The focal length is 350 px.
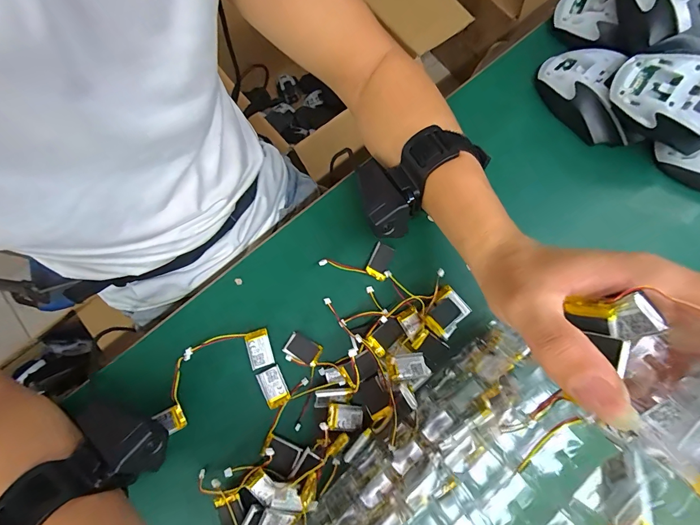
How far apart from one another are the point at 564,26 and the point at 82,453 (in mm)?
579

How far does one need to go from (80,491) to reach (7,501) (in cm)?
3.6

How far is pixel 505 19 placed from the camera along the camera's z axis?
42.38 inches

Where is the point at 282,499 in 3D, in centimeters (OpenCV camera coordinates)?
(-5.3, 18.5, 27.7)

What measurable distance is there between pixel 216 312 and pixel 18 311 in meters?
1.103

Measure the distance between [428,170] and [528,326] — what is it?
0.144m

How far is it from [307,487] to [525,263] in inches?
8.45

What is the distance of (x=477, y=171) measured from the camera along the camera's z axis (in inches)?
10.09

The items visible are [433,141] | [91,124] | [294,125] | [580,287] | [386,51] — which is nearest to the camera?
[580,287]

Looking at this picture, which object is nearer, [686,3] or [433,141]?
[433,141]

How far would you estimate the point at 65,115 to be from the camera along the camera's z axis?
0.674 feet

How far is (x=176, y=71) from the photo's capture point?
244mm

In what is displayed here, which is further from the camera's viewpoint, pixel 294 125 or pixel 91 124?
pixel 294 125

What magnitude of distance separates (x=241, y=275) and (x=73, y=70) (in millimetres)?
191

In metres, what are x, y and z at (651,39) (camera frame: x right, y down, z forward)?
(0.268, -0.198, 0.315)

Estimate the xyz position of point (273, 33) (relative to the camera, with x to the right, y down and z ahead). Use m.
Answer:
(-0.059, -0.179, 0.277)

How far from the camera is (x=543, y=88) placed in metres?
0.364

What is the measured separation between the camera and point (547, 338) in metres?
0.151

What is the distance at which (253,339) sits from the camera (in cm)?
31.6

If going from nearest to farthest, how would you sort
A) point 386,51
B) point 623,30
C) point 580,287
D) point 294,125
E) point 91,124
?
point 580,287 → point 91,124 → point 386,51 → point 623,30 → point 294,125

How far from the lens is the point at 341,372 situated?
301 millimetres

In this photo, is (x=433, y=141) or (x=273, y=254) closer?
(x=433, y=141)

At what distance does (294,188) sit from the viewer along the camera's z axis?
1.655 ft
